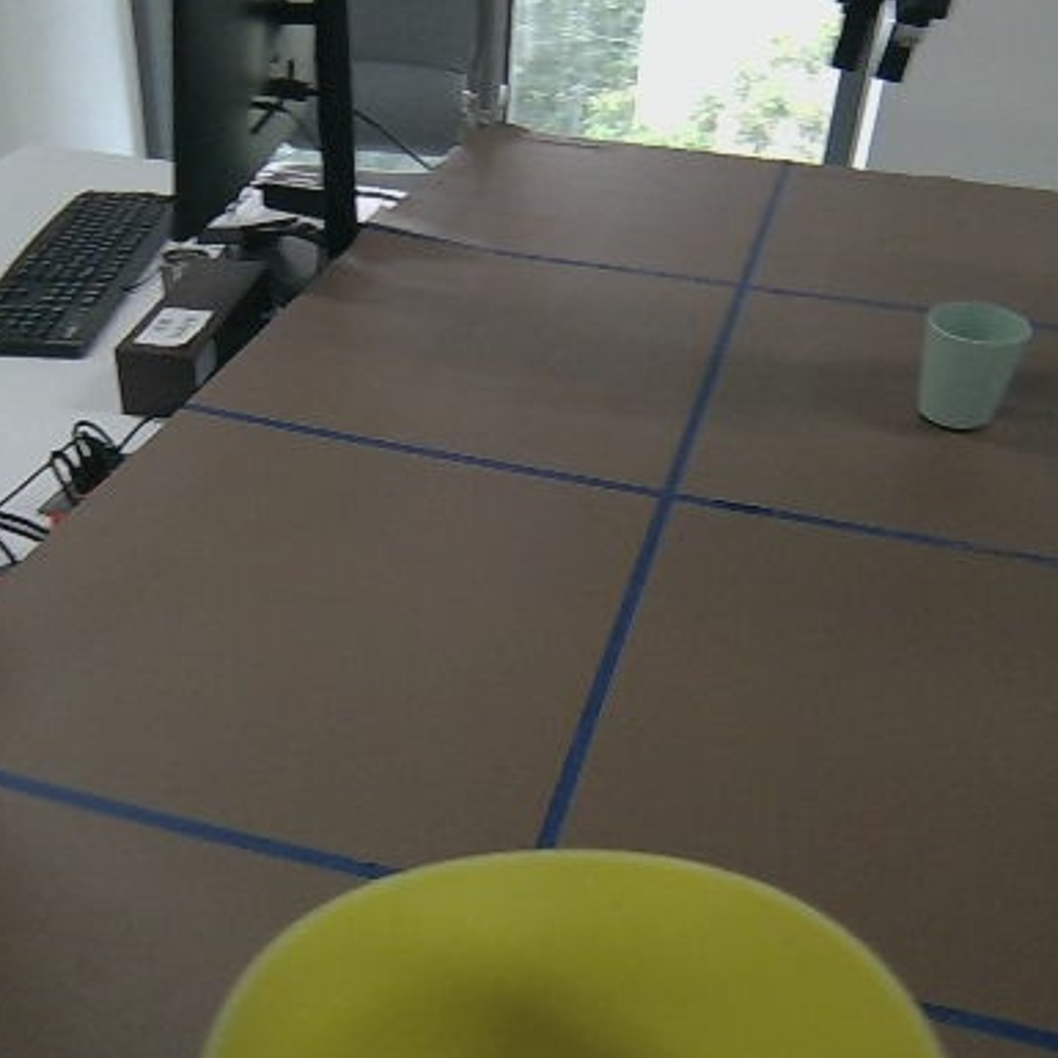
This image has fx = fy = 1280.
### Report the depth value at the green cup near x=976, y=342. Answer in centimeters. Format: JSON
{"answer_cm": 97}

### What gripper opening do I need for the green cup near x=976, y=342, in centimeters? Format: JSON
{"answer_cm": 7}

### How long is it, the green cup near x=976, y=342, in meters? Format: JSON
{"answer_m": 0.10}

